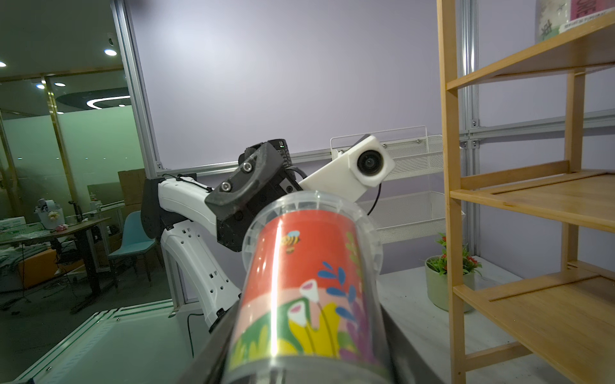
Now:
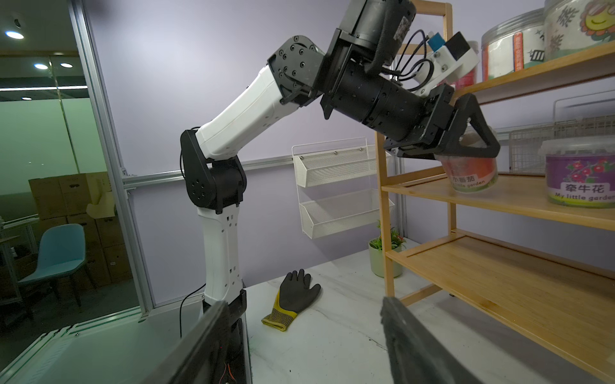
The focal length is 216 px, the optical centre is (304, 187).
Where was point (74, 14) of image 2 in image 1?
[116, 12]
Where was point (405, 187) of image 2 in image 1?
[490, 194]
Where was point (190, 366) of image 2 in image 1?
on the gripper
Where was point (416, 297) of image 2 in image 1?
[500, 355]
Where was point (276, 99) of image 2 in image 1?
moved
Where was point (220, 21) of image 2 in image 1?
[253, 0]
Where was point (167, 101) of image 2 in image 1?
[200, 93]
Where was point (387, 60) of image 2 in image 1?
moved
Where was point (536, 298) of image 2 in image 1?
out of view
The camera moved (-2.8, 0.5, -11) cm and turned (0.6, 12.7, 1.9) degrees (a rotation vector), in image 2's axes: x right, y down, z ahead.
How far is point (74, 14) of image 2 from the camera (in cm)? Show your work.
Same point in image 1: (116, 12)
Lens distortion: small, but non-square pixels can throw off triangulation
Depth ≈ 56.9 cm
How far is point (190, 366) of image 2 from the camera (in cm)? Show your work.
Same point in image 1: it moves with the camera, so can't triangulate
Depth ≈ 6.5 cm
